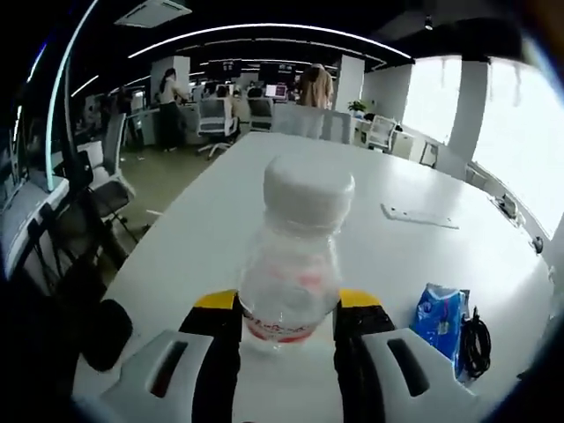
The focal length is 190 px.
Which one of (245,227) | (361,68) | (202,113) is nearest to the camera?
(245,227)

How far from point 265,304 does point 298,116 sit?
992 mm

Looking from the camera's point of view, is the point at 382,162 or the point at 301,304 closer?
the point at 301,304

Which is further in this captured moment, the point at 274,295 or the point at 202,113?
the point at 202,113

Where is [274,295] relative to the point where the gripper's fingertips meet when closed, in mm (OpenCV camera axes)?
(-3, -13, -48)

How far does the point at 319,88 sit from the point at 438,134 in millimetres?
2250

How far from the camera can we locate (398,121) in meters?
3.409

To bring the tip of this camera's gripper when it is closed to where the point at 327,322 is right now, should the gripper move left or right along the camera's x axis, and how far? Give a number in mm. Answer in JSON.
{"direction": "right", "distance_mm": 46}

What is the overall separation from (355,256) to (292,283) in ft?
0.720

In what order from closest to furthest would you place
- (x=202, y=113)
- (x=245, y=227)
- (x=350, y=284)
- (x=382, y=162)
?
(x=350, y=284)
(x=245, y=227)
(x=382, y=162)
(x=202, y=113)

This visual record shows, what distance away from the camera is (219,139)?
8.254 ft

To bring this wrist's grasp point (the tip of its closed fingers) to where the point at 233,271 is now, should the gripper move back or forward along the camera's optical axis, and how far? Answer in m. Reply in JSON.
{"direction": "forward", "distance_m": 0.093}

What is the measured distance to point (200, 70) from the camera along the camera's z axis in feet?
7.950

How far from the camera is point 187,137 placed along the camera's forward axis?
8.904 ft

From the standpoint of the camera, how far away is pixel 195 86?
2.581m

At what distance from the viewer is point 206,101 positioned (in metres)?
2.017

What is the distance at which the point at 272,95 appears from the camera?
8.974 ft

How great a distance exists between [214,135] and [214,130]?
6.5cm

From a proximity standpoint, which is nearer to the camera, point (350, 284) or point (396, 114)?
point (350, 284)

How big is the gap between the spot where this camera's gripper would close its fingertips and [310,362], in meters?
0.103

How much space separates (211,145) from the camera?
2579 mm

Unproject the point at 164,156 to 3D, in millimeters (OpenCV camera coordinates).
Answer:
(-2042, -888, 2501)

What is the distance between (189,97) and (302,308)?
11.206ft

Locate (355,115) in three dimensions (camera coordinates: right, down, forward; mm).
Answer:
(1250, -1753, 2956)

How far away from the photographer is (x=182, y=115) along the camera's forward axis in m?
2.472

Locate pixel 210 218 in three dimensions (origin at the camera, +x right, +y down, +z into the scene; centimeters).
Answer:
(-13.0, 1.5, 29.3)

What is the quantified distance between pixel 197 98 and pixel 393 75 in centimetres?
465.5
